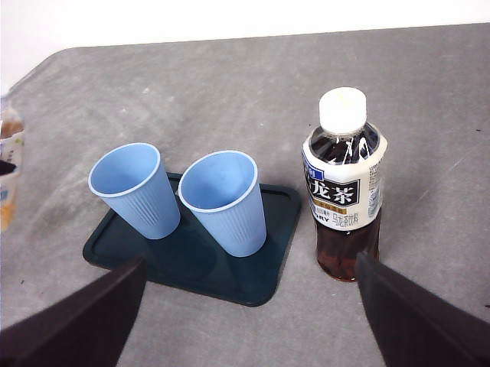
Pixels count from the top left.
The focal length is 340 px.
In real life, the one that is shorter in length out of the white cap seen at (342, 105) and the bottle seen at (344, 149) is the white cap.
Distance to the camera of the white cap seen at (342, 105), compared with the blue cup seen at (128, 177): closer.
To place the tray seen at (186, 260) at the bottle seen at (344, 149), the robot would have to move it horizontally to the right in the image.
Relative to the bottle seen at (344, 149), the blue cup seen at (128, 177) in camera depth is farther.
the tray seen at (186, 260) is the destination; in depth from the camera, the white cap seen at (342, 105) goes farther
Carrying the tray seen at (186, 260) to the white cap seen at (342, 105) means a horizontal move to the right in the frame.
If the robot picked up the white cap seen at (342, 105), it would carry it to the blue cup seen at (128, 177) by moving it to the left in the frame.
In image terms, the vertical direction the blue cup seen at (128, 177) must move to reach the white cap seen at (342, 105) is up.
